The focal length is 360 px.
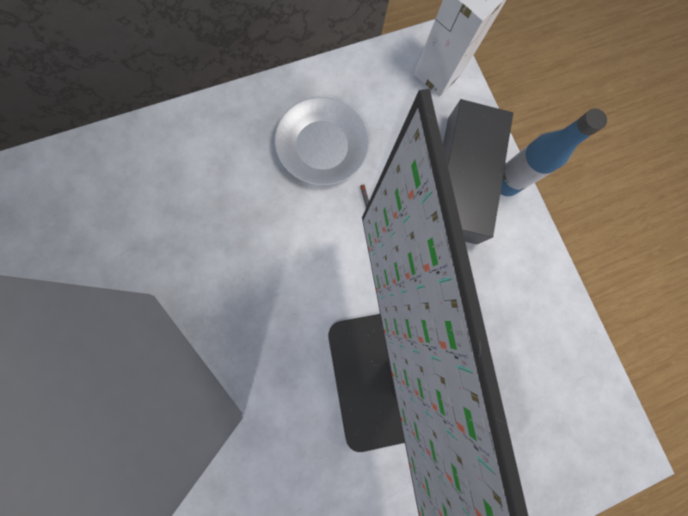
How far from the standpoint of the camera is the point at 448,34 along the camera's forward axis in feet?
1.96

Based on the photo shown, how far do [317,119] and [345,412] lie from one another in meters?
0.54

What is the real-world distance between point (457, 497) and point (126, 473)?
27.6cm

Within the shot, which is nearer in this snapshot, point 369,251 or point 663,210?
point 369,251

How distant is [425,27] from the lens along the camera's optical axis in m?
0.75

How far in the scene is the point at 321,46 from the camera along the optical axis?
3.579 ft

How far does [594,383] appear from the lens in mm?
658

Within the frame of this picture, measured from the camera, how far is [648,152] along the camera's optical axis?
150.4 centimetres

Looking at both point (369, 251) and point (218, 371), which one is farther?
point (218, 371)

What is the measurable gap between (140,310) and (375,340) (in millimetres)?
375

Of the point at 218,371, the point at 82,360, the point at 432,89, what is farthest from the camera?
the point at 432,89

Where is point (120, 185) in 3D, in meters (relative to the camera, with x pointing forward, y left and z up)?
(0.652, 0.403, 0.131)

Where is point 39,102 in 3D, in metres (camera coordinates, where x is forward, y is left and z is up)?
(0.900, 0.761, 0.387)

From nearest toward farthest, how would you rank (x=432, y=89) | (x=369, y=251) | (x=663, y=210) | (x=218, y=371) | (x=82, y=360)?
(x=82, y=360), (x=369, y=251), (x=218, y=371), (x=432, y=89), (x=663, y=210)

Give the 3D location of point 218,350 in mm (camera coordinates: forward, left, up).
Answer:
(620, 215, -159)

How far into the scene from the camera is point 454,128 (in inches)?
25.52

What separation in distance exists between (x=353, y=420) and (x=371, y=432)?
36 millimetres

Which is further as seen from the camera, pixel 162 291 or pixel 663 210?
pixel 663 210

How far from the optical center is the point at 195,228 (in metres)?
0.65

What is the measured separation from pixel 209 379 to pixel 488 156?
0.61 m

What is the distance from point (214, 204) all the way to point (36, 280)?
32.2 centimetres

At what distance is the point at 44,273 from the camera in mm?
619

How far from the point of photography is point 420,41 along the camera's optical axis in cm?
74.3
